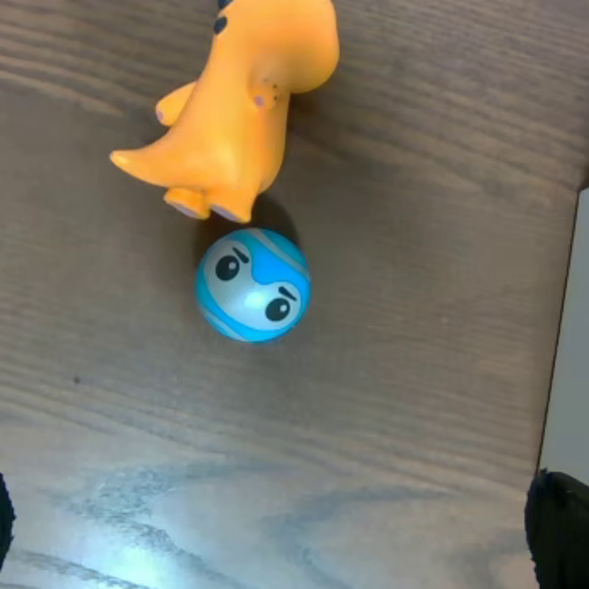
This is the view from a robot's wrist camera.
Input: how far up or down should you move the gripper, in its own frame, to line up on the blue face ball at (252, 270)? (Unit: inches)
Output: 1.1 inches down
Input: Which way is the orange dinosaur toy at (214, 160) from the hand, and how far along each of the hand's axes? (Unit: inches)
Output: 0.9 inches to the left; 0.7 inches up; 7.8 inches forward
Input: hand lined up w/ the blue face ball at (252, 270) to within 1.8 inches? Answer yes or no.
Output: yes
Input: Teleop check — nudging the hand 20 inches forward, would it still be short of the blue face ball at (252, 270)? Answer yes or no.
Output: no
